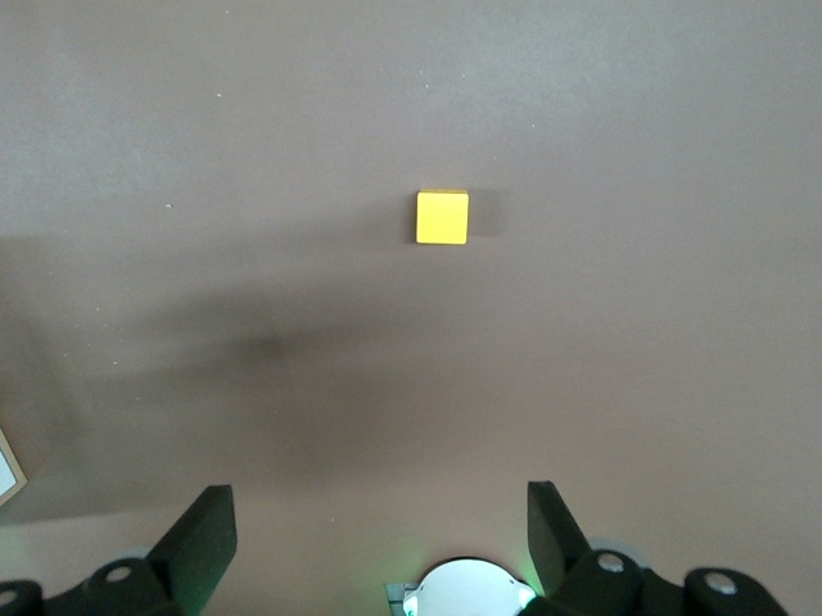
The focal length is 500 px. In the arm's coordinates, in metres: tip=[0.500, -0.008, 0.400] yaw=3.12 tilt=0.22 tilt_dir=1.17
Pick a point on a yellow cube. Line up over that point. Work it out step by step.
Yellow cube: at (441, 208)
Where the gripper would land: (429, 249)
Error right in the picture ≈ 0.013 m
Error up in the picture ≈ 0.049 m
Picture right, in the arm's axes = (cos(yaw), sin(yaw)) = (cos(3.12), sin(3.12)) = (-1.000, 0.022)
Picture up, in the arm's axes = (-sin(yaw), cos(yaw)) = (-0.022, -1.000)
Move = error right * picture right + error up * picture up = 0.013 * (-1.000, 0.022) + 0.049 * (-0.022, -1.000) = (-0.014, -0.049) m
Goal = tip + move = (0.500, -0.008) + (-0.014, -0.049) = (0.486, -0.057) m
Length of the move = sqrt((-0.014)^2 + (-0.049)^2) = 0.051 m
Lined up already (within 0.02 m)? 0.051 >= 0.02, so no
